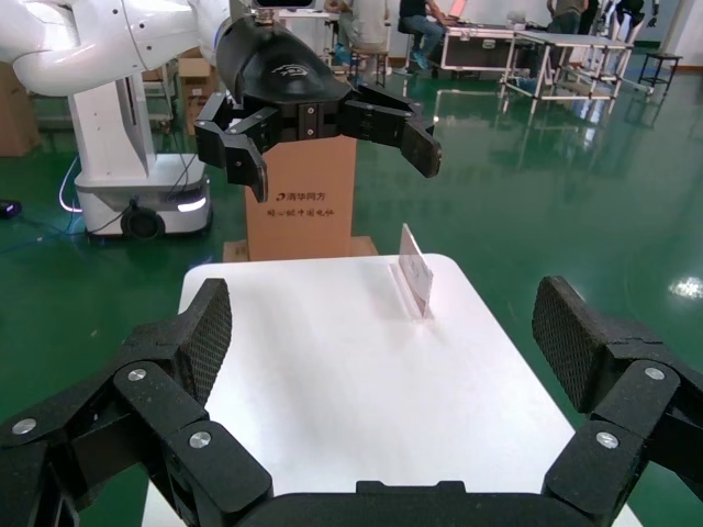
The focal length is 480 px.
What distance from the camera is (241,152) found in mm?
260

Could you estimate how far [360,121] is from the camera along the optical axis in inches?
12.44

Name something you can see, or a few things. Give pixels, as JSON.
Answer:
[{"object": "small clear card stand", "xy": [416, 269]}, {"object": "table", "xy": [347, 363]}, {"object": "printed brown carton", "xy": [303, 203]}]

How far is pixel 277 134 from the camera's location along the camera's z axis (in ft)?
1.031

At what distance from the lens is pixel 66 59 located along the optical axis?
19.02 inches

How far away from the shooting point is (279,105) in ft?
1.002

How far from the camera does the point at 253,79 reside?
0.320 metres

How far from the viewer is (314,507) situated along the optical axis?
2.69 inches

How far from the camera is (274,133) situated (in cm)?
30.9
